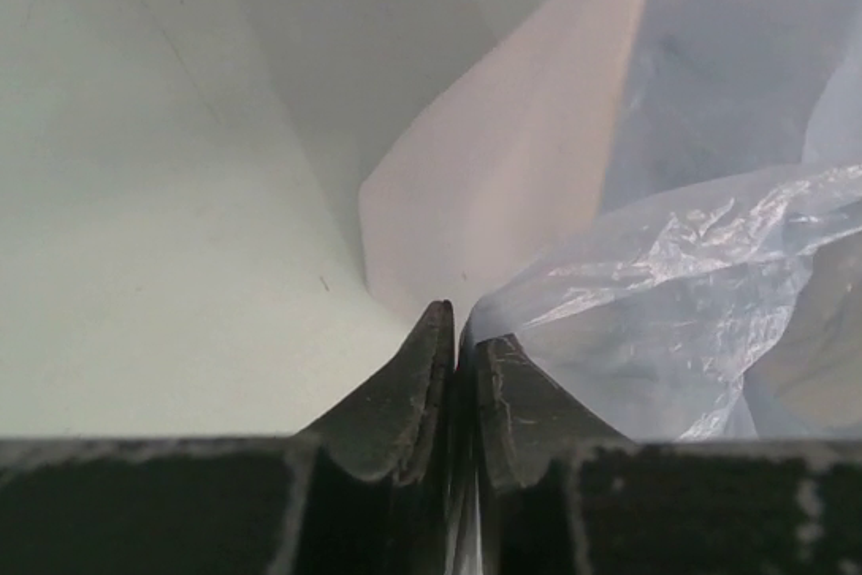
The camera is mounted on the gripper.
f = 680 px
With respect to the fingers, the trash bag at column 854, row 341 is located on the right.
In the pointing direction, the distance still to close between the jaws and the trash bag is 0.05 metres.
